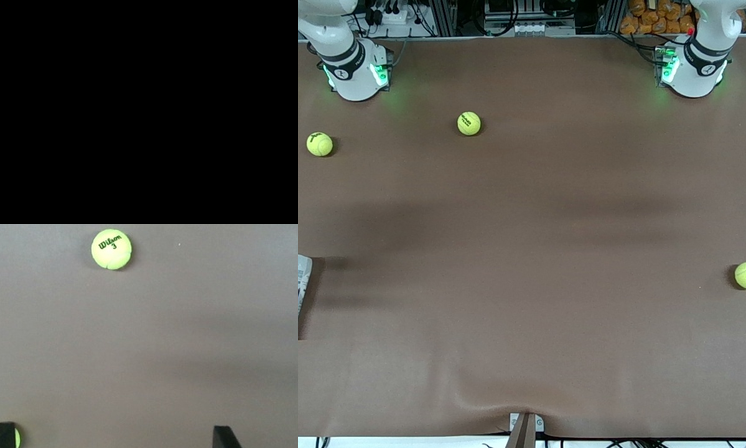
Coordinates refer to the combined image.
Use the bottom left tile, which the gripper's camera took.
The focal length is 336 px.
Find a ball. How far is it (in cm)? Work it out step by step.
Location: (111, 249)
Opposite edges: (111, 228), (111, 270)
Size in the image = 270 - 228 = 42 px
Actual size ~ 6.9 cm
Depth = focal length * actual size / size in the image = 336 * 6.9 / 42 = 55.2 cm
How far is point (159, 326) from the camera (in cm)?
63.4
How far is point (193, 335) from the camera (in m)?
0.636
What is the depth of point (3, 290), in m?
0.626
